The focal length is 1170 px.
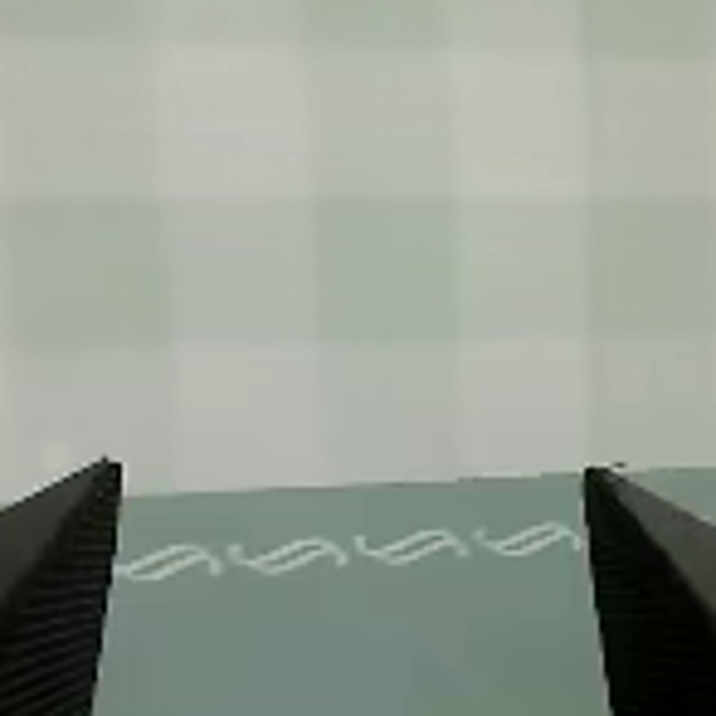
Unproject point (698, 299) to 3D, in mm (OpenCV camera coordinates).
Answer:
(96, -17, 330)

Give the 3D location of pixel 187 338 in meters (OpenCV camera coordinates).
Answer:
(-0.044, -0.005, 0.301)

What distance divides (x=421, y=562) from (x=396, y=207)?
0.320 ft

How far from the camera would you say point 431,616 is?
0.326 m

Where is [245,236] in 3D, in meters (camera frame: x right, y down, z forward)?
(-0.029, -0.031, 0.300)

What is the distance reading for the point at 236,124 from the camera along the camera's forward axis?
11.63 inches

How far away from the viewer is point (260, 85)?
0.296 m

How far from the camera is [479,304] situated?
0.316 meters

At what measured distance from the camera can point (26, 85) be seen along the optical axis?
0.284m

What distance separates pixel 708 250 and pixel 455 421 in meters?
0.087

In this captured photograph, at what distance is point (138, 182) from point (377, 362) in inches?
3.06

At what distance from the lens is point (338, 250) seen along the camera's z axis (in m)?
0.306

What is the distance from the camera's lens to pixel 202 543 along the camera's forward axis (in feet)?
1.012

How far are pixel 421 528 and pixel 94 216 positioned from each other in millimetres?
120

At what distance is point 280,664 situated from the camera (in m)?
0.319

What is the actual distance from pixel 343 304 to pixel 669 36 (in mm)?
116

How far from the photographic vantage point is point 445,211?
0.310 m

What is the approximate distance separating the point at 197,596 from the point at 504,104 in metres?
0.154
